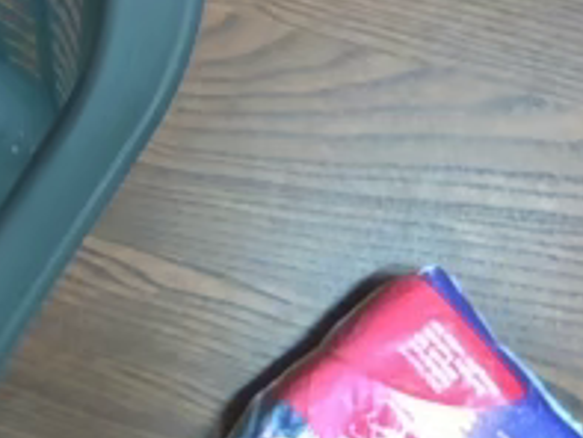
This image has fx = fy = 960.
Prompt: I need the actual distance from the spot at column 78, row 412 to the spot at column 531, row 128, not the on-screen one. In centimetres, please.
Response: 24.9 cm.

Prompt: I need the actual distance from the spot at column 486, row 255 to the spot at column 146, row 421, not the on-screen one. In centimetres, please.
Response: 17.5 cm.

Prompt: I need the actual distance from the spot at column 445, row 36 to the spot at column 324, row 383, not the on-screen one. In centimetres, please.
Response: 18.0 cm.

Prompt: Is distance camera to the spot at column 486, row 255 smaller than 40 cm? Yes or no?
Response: No.

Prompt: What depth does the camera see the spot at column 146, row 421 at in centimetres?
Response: 44.5 cm.

